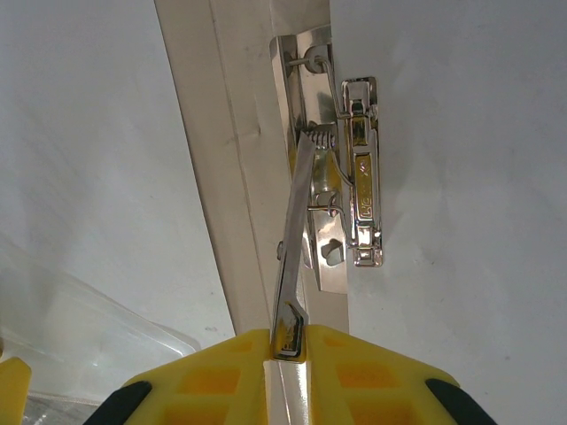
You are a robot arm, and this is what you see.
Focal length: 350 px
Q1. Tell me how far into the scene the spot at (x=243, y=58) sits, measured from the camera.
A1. Looking through the camera, the spot at (x=243, y=58) is about 11.8 cm away.

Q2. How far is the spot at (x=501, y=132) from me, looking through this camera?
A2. The camera sees the spot at (x=501, y=132) at a depth of 11.2 cm.

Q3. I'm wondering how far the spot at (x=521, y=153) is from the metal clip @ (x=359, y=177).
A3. The straight-line distance between the metal clip @ (x=359, y=177) and the spot at (x=521, y=153) is 5.4 cm.

